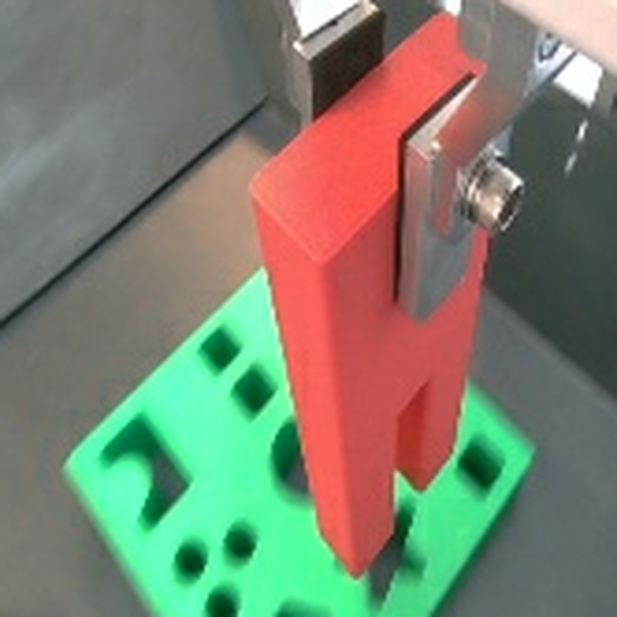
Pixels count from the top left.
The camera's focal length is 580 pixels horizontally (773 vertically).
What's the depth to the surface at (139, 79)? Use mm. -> 581 mm.
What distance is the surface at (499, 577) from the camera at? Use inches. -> 15.7 in.
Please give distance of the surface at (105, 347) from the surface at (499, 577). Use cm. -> 35.0 cm.
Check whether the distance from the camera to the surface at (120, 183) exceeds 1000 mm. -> No.
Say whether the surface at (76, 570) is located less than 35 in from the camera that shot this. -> Yes.
